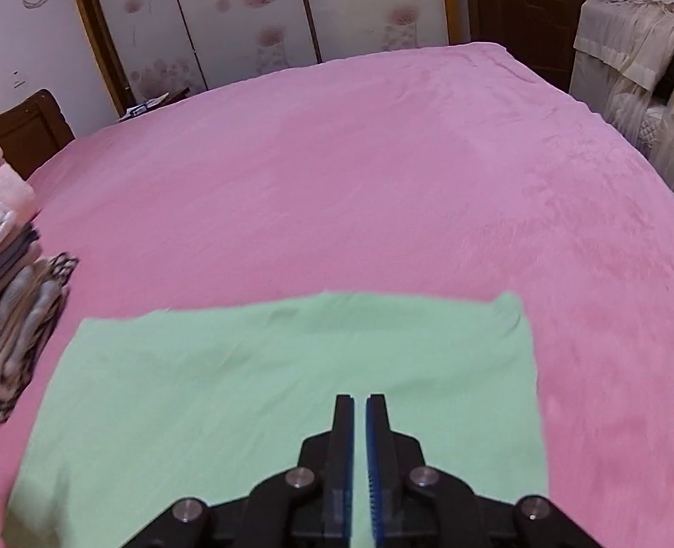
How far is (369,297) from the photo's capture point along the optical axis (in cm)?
29.0

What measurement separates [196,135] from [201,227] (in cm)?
48.7

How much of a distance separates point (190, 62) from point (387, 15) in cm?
113.6

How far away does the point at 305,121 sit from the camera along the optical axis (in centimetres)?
66.1

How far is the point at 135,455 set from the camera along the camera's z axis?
0.781 ft

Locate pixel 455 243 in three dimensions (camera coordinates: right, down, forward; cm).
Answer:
(10.9, -3.0, 32.4)

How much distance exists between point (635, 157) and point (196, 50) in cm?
214.4

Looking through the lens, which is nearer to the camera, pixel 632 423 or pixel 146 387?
pixel 632 423

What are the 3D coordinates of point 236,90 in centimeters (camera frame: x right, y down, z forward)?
(-34.6, -62.9, 109.8)

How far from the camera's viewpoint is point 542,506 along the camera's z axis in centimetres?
5.8

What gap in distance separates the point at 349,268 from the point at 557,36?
2621 millimetres

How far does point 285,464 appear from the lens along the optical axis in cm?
21.5

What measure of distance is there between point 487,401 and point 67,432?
379 millimetres

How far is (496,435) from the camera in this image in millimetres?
191

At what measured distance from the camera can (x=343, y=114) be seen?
644 mm

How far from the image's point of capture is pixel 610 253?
0.27m

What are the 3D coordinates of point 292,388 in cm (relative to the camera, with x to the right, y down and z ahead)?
(-3.3, 8.3, 25.3)

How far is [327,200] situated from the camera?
0.42 m

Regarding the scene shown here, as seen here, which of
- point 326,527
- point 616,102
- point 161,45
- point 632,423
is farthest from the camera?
point 161,45

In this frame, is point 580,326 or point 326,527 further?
point 580,326

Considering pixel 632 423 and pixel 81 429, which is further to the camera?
pixel 81 429

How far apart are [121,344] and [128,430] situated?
0.320 feet

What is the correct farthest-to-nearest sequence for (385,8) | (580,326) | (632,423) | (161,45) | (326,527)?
1. (161,45)
2. (385,8)
3. (580,326)
4. (632,423)
5. (326,527)
